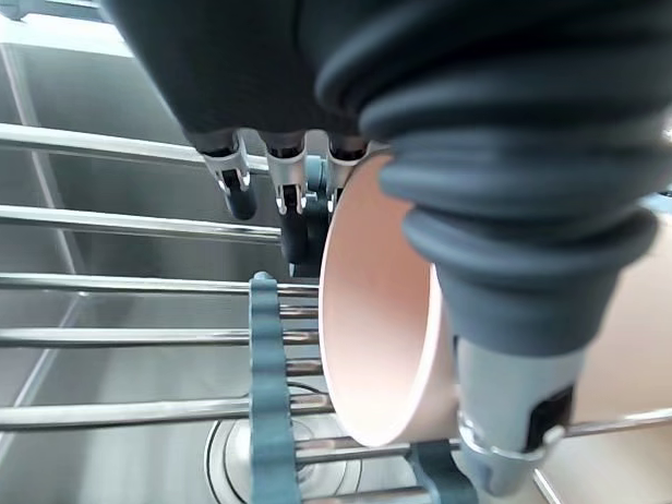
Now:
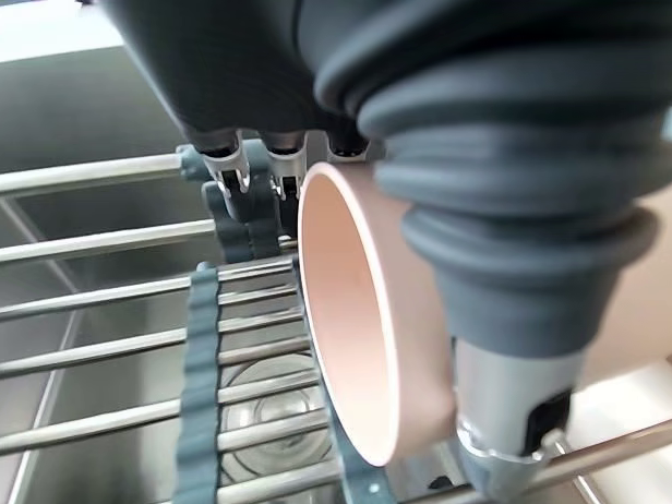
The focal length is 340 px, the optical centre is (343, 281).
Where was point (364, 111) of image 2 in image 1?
on the gripper
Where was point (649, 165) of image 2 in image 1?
on the gripper
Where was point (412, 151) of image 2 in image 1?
on the gripper
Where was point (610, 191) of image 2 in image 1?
on the gripper
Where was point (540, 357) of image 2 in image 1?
on the gripper
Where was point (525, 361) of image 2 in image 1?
on the gripper
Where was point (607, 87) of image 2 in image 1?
on the gripper
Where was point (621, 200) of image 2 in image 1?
on the gripper
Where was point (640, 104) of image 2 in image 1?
on the gripper
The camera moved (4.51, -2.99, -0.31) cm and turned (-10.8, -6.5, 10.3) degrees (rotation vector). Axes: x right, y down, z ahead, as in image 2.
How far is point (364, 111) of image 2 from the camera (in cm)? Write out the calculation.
Same point in image 1: it moves with the camera, so can't triangulate
Depth ≈ 6.2 cm
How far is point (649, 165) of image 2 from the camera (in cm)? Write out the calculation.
Same point in image 1: it moves with the camera, so can't triangulate
Depth ≈ 5.0 cm
